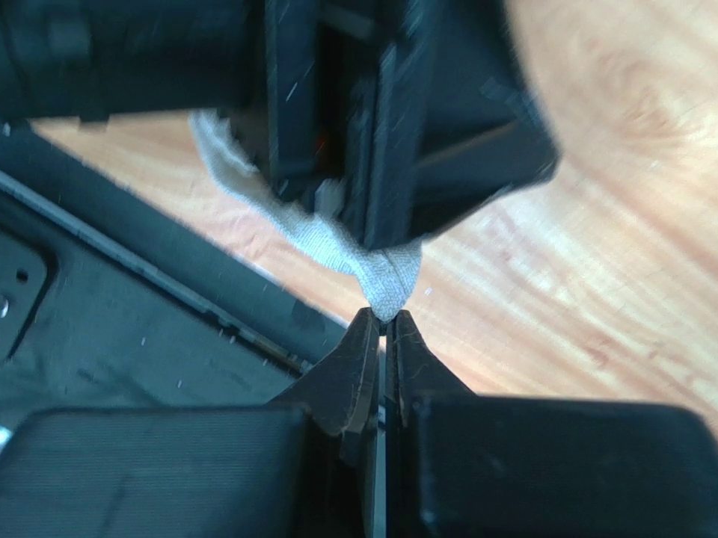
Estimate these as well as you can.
point (621, 347) depth from viewpoint	23.7 centimetres
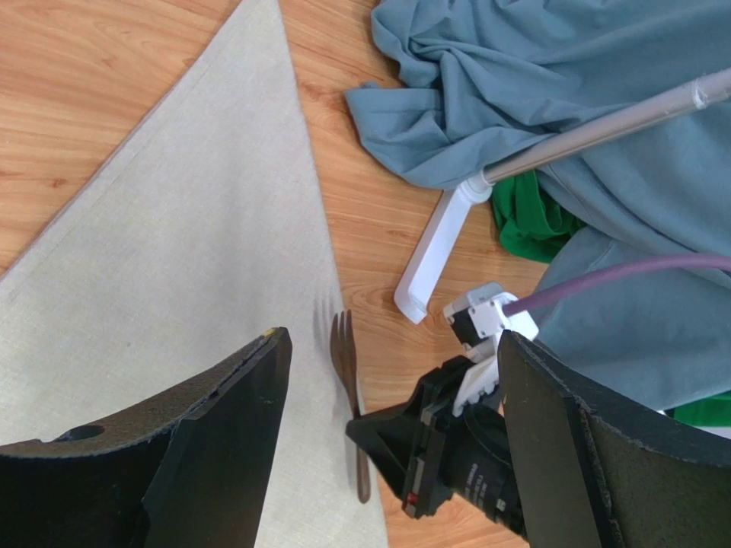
point (213, 281) depth from viewpoint	39.5 centimetres
